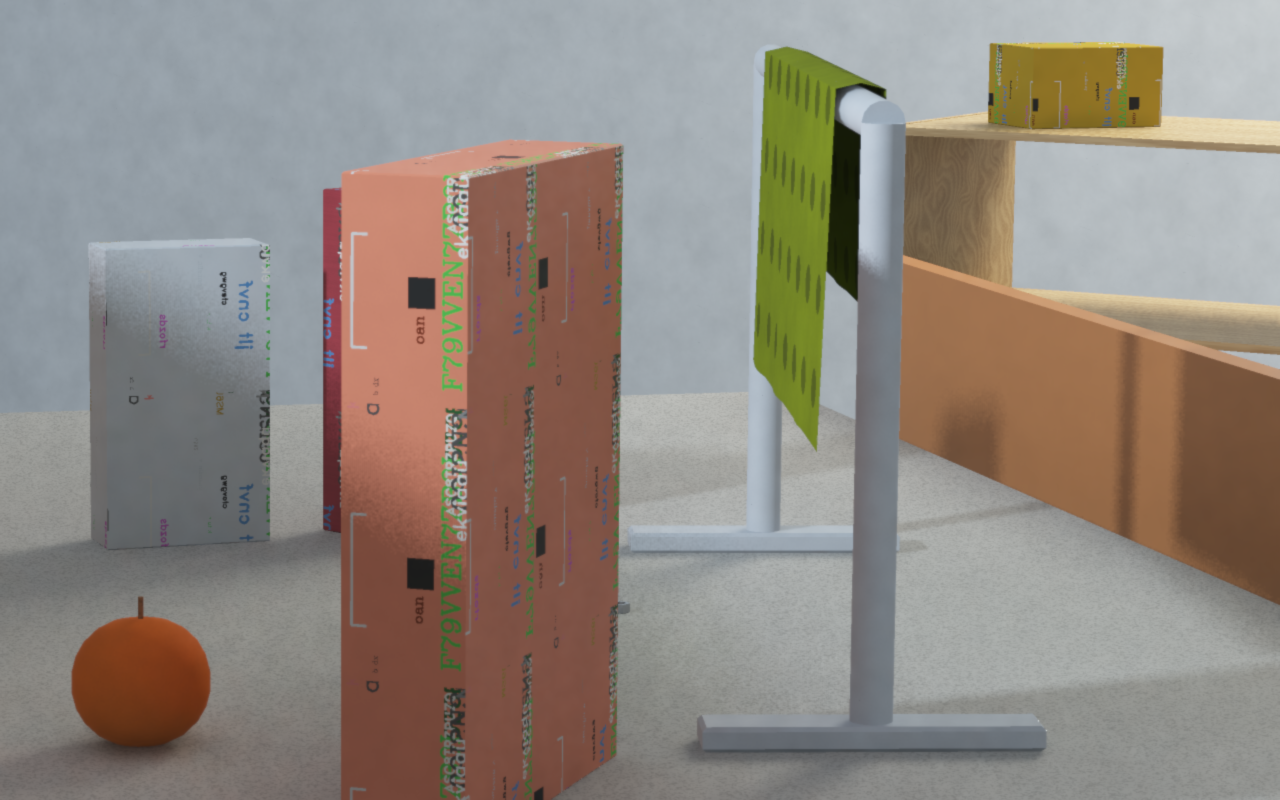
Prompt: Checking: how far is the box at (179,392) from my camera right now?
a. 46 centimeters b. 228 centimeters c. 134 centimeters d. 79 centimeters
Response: b

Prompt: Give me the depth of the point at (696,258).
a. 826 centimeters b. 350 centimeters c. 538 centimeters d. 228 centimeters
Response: c

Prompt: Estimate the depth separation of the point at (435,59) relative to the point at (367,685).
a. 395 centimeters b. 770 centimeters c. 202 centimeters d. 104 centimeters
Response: a

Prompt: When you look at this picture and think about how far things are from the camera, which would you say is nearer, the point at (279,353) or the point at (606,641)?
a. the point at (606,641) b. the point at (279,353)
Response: a

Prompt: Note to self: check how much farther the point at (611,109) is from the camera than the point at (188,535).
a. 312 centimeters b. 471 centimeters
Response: a

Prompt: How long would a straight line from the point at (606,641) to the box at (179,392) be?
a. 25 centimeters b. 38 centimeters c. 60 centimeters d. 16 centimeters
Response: c

